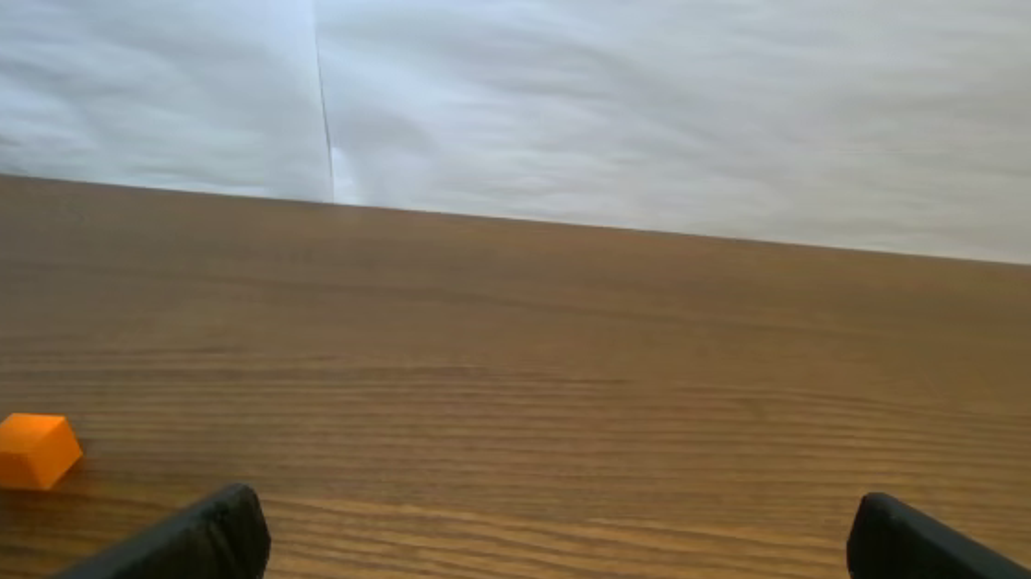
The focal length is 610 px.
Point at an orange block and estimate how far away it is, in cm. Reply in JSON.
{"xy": [28, 452], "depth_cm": 28.7}
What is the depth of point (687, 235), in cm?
63.9
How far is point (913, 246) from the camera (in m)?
0.641
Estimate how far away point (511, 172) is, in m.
0.608
